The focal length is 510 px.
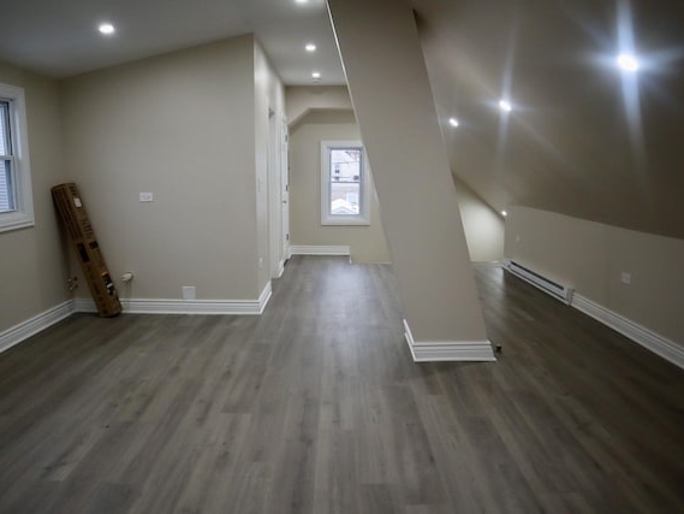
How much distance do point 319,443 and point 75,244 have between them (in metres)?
3.36

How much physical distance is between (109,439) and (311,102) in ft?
19.9

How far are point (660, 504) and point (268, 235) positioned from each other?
4642mm

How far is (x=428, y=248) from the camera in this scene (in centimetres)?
376

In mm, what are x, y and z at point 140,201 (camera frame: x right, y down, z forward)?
(-1966, -538, 4958)

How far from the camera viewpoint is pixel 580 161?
12.9 feet

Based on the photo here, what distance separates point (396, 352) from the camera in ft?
13.4

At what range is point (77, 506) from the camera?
219 cm

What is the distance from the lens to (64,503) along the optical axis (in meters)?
2.21

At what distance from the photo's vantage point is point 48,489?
2.31 m

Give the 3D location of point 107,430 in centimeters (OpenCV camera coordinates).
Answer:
(-131, 97, 284)

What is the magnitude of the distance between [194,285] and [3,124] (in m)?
2.12

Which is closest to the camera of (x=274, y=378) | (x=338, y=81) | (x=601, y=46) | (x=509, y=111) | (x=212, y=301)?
(x=601, y=46)

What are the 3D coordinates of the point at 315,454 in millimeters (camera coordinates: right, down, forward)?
(-136, 1009, 2627)

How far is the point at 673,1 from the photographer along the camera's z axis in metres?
1.82

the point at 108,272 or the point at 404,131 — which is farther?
the point at 108,272

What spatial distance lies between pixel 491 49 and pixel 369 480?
9.14 ft

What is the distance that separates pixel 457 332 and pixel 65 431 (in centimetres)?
266

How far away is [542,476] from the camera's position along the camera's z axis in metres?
2.46

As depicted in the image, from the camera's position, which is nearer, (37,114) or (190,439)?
(190,439)

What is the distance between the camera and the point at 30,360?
384 cm

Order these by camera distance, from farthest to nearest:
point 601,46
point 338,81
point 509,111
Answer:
1. point 338,81
2. point 509,111
3. point 601,46

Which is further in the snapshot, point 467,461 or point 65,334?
point 65,334
